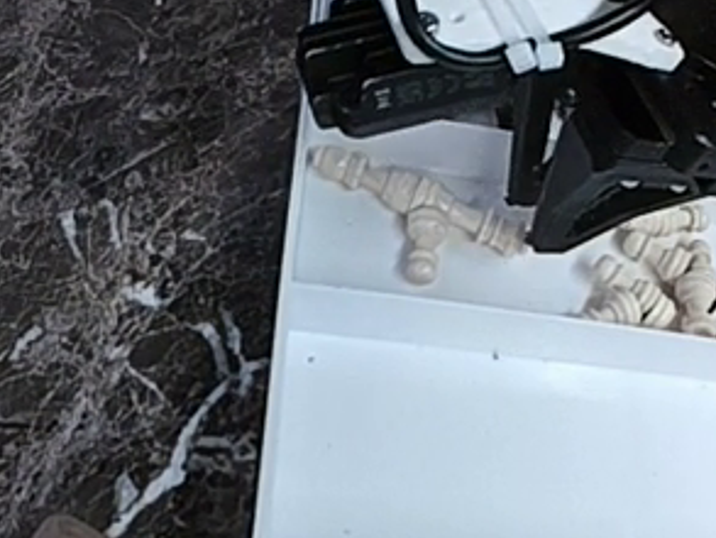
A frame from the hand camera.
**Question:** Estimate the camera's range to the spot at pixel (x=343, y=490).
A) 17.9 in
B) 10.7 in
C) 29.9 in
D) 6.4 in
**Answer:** B

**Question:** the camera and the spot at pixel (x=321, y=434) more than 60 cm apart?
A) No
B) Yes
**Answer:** A

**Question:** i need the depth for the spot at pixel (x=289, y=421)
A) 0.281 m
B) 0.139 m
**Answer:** A

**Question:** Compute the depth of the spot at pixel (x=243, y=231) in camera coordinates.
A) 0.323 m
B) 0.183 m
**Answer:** A

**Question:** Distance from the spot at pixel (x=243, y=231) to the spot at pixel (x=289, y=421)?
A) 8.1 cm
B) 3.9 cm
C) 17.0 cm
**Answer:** A

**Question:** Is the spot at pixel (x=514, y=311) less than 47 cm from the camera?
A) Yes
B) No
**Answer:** A

